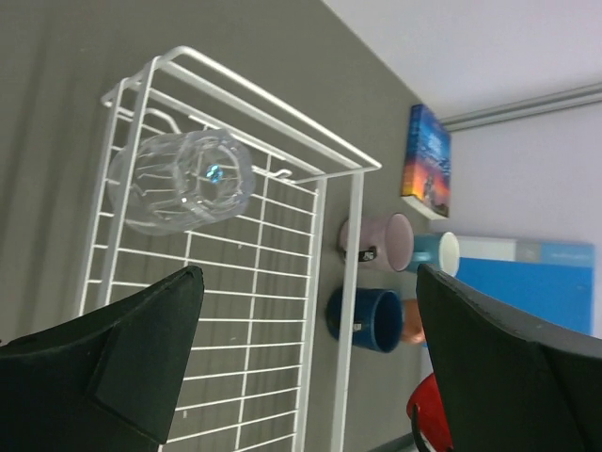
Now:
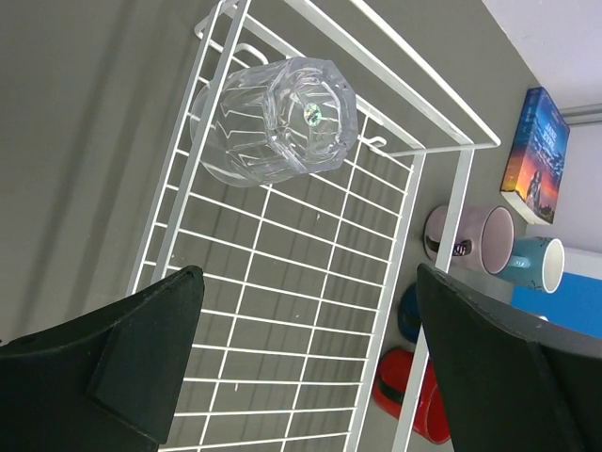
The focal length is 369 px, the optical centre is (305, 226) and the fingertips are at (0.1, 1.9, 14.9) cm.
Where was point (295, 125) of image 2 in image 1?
[200, 184]
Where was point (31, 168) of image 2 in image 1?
out of view
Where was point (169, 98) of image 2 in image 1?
[85, 167]
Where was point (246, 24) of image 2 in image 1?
[151, 95]
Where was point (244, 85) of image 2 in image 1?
[154, 153]
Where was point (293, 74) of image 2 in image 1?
[195, 144]
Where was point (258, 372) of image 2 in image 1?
[203, 396]
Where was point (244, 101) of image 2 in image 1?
[155, 167]
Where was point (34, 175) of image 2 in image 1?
out of view
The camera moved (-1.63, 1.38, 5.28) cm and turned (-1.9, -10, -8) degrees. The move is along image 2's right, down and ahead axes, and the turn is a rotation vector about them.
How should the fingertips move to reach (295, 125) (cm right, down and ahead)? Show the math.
Same point in image 1: (200, 184)
Lens distortion: small
Without the rotation = (200, 184) rotated by (1.9, 10, 8) degrees = (274, 164)
Disparity in y = 164 - 125 = 39 px
Pixels from centre = 164 - 226 = -62 px
Depth = (focal length × move down - pixels from centre × move ahead) / disparity = (369 × 1.38 - (-62) × 5.28) / 39 = (509.22 - (-327.36)) / 39 = 836.58 / 39 = 21.5 cm
Right of the camera = (x - centre x) × depth / focal length = (295 - 305) × 21.5 / 369 = -0.6 cm
Down from the camera = (y - centre y) × depth / focal length = (125 - 226) × 21.5 / 369 = -5.9 cm
Offset = (right, down, depth) - fingertips = (-0.6, -5.9, 21.5) - (0.1, 1.9, 14.9) = (-0.7, -7.8, 6.6) cm
Between the fingers? no
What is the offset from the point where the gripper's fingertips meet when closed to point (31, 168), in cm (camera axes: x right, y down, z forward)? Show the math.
Same point in image 1: out of view, so can't triangulate
Depth by eye ≈ 23.8 cm
Right of the camera ≈ -18.0 cm
Down from the camera ≈ -3.8 cm
Offset = (right, down, depth) - fingertips = (-18.0, -3.8, 23.8) - (0.1, 1.9, 14.9) = (-18.1, -5.7, 8.9) cm
Between the fingers? no
